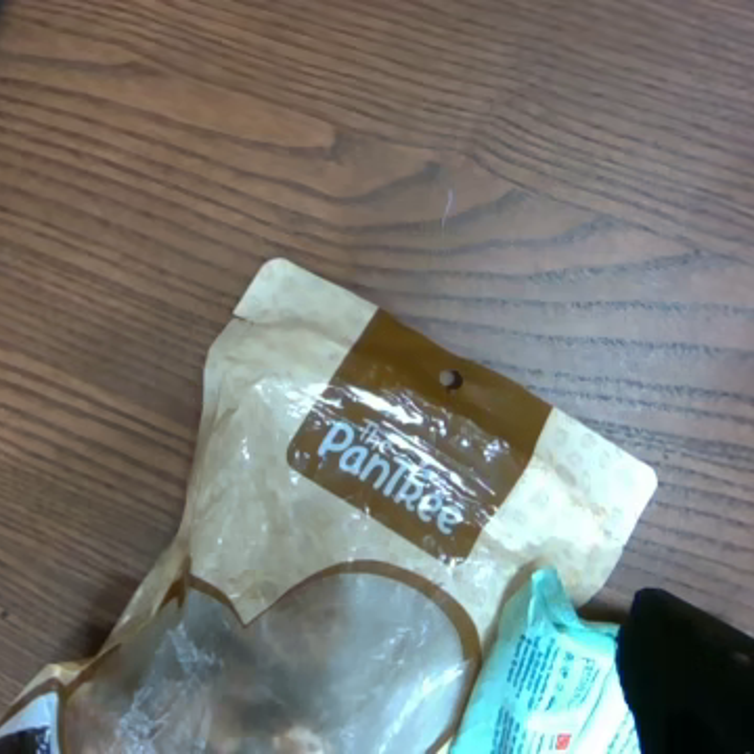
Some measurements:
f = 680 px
With the camera turning leftward, would whatever is at the centre of the current view leave the shot earlier or later than the teal packet seen at <547, 704>?
Options: later | earlier

later

After a left-right mirror of this image, would the teal packet seen at <547, 704> sit in the right or left half?
Options: right | left

left

